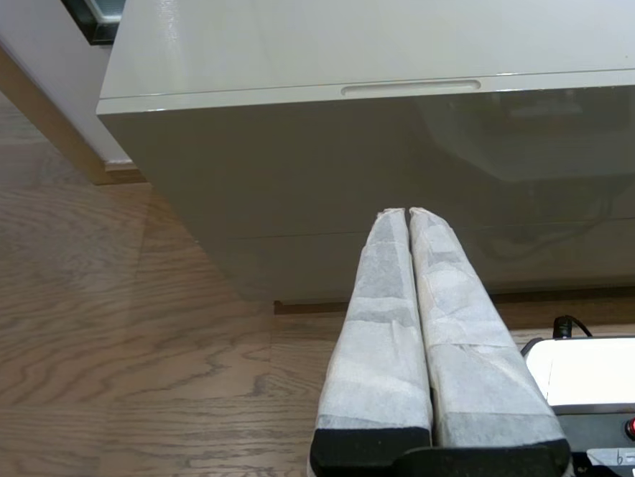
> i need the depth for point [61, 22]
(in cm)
80.0 cm from the camera.
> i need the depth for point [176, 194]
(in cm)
55.1 cm from the camera.
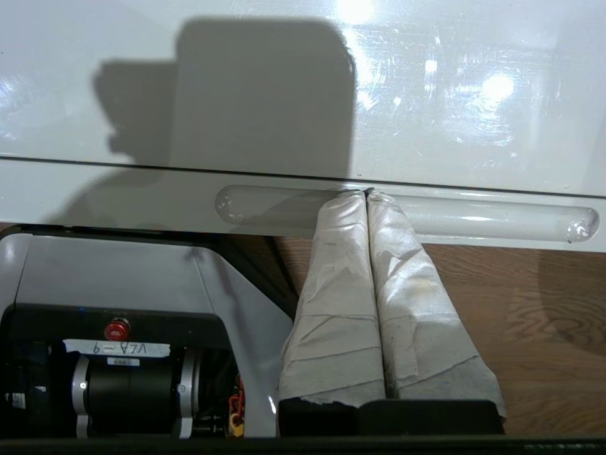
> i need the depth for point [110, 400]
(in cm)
59.0 cm from the camera.
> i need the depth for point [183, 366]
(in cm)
59.4 cm from the camera.
